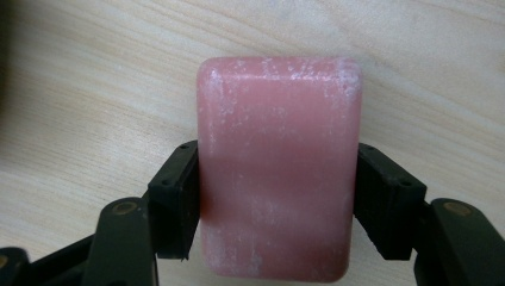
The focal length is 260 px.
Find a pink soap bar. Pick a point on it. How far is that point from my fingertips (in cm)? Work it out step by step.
Where the fingertips would meet: at (272, 157), depth ≈ 11.2 cm
Pink soap bar: at (279, 104), depth ≈ 7.5 cm
Ahead = object depth − fingertip depth = 7.5 − 11.2 = -3.7 cm
Right of the fingertips ≈ -0.1 cm
Down from the fingertips ≈ -1.8 cm
Distance = √(ahead² + right² + down²) = √((-3.7)² + (-0.1)² + (-1.8)²) = 4.1 cm
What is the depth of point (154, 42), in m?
0.109
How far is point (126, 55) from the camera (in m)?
0.111
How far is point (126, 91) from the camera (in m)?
0.114
